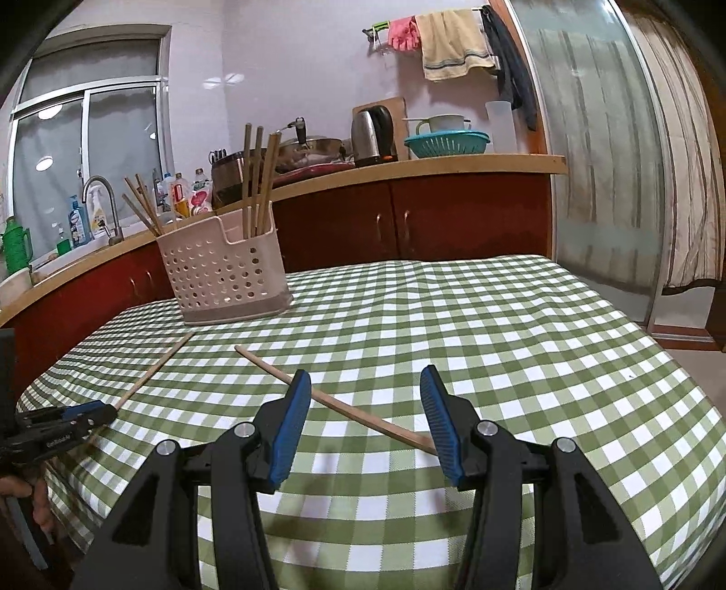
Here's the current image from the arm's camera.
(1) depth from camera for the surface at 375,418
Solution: 17 centimeters
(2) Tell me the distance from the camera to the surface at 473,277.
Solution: 37 centimeters
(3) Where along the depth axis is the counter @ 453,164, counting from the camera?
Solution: 51 centimeters
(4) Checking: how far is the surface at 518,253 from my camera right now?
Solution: 54 centimeters
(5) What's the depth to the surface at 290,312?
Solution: 35 centimeters
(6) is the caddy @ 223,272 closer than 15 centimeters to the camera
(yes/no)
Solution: no
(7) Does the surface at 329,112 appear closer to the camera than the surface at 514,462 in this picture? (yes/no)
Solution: no
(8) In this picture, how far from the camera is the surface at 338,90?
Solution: 104 centimeters
